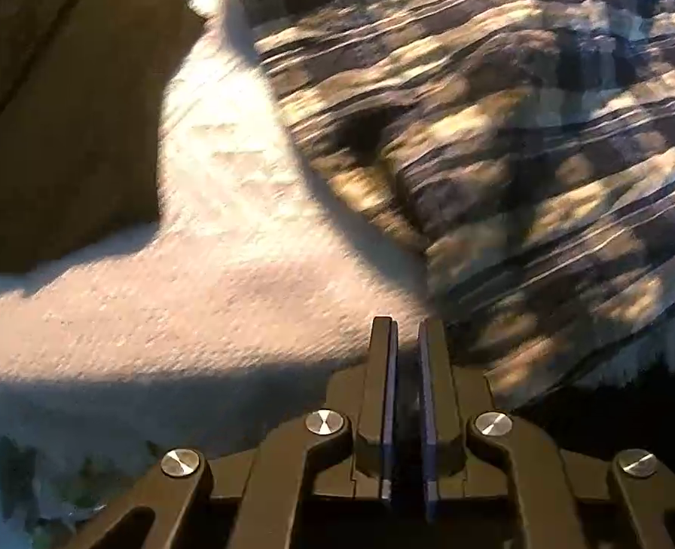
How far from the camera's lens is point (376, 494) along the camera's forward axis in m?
0.07

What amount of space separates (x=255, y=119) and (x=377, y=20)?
2.67 inches

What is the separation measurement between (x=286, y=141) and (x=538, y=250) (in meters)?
0.09

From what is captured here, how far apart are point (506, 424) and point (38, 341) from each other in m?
0.13

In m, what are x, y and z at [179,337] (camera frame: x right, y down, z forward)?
(-0.044, 0.018, 0.123)

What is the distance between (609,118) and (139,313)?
18.1cm

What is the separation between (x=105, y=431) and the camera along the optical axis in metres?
0.12

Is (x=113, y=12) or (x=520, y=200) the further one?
(x=113, y=12)

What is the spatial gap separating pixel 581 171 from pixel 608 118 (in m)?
0.04

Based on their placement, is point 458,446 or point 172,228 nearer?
point 458,446

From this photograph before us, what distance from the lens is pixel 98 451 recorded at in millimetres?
120

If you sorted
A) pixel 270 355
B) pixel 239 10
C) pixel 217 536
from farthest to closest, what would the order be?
pixel 239 10, pixel 270 355, pixel 217 536

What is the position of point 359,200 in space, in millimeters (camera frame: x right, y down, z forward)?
(7, -22, 140)

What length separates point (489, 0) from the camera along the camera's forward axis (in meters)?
0.16

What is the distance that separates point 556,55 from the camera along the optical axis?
149mm

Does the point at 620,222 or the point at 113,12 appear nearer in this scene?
the point at 620,222

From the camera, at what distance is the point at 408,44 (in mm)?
162

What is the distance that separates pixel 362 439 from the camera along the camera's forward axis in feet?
0.26

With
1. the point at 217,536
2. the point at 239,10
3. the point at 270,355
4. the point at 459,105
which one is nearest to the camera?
the point at 217,536

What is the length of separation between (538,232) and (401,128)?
5.6cm

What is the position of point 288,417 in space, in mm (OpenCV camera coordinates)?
(-14, 38, 119)

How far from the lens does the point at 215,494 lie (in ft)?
0.24

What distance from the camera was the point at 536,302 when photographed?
0.426ft
